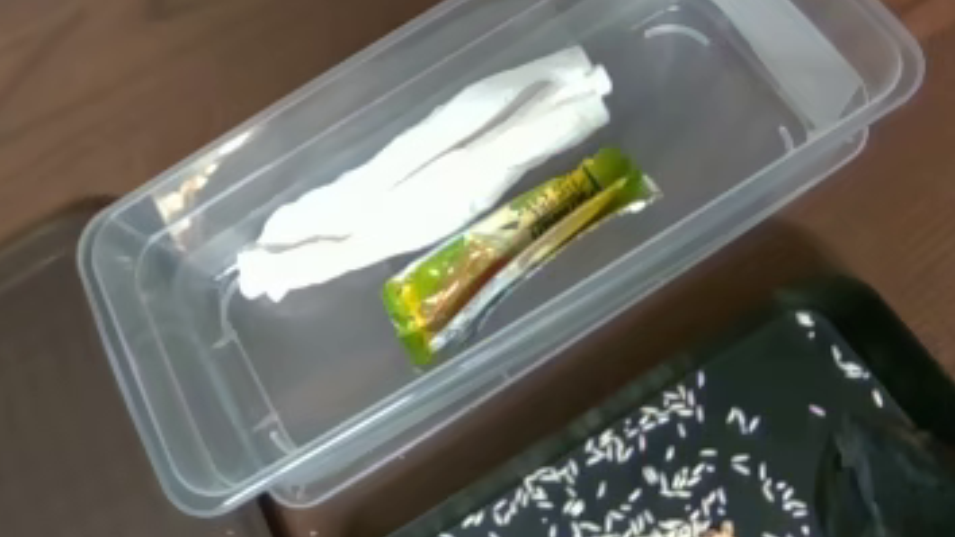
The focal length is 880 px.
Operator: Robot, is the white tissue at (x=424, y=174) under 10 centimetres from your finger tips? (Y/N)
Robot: N
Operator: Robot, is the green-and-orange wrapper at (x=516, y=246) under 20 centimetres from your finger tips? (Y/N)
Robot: N
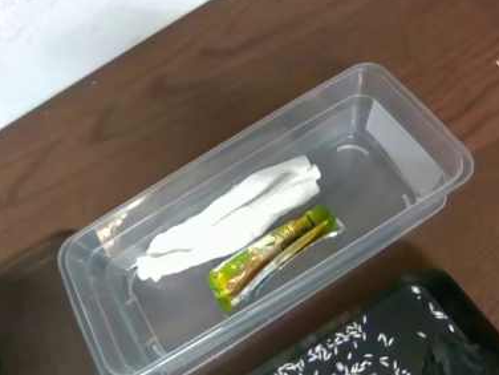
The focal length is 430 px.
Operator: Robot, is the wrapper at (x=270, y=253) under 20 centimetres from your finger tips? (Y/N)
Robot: N
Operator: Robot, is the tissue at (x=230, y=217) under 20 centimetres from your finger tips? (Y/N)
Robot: N
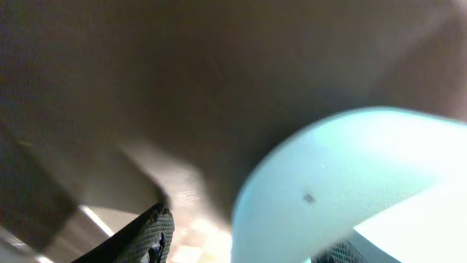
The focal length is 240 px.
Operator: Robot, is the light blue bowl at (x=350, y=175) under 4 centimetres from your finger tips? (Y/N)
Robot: N
